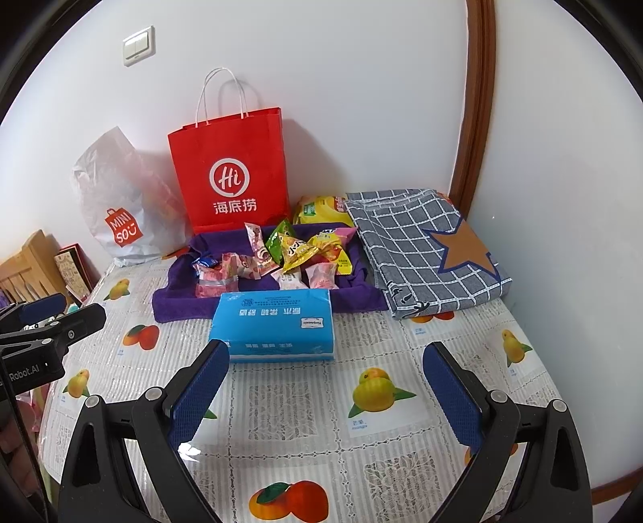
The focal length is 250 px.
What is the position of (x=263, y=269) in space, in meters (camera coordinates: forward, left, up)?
(0.443, 0.115, 0.009)

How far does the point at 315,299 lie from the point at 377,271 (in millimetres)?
141

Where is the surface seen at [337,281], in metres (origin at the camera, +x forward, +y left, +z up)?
(0.407, -0.018, -0.012)

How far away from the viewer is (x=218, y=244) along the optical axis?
50.1 cm

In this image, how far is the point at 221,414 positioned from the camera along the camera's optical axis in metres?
0.247

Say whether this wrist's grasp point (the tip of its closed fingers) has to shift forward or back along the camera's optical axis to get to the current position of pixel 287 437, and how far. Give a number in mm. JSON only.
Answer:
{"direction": "forward", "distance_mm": 99}

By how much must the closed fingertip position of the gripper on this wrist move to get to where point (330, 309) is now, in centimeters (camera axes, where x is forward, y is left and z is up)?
(17.7, -0.4, -0.7)

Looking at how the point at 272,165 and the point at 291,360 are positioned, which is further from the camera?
the point at 272,165

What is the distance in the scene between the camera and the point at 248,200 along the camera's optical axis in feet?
1.538

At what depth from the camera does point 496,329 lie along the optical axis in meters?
0.332

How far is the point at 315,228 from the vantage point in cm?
51.2

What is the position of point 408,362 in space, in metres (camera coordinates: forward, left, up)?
(0.307, -0.110, -0.118)

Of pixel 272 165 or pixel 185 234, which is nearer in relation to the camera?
pixel 272 165

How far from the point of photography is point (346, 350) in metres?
0.325

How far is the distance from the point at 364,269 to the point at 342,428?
24.3 centimetres

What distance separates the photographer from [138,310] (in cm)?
36.6

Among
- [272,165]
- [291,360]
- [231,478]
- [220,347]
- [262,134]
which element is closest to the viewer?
[220,347]

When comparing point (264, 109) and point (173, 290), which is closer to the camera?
point (173, 290)

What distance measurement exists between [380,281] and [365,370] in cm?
15.2

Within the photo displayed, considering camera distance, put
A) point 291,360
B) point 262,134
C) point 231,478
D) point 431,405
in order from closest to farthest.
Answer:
point 231,478
point 431,405
point 291,360
point 262,134

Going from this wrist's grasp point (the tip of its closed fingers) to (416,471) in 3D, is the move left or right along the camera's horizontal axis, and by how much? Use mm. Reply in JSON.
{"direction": "right", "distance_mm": 97}

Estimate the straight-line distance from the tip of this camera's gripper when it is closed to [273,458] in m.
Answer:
0.190

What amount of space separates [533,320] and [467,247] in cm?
23.9

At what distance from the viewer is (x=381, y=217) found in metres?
0.526

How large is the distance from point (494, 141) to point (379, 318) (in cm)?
51.7

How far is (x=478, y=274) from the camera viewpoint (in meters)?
0.391

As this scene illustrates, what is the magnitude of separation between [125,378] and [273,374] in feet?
0.811
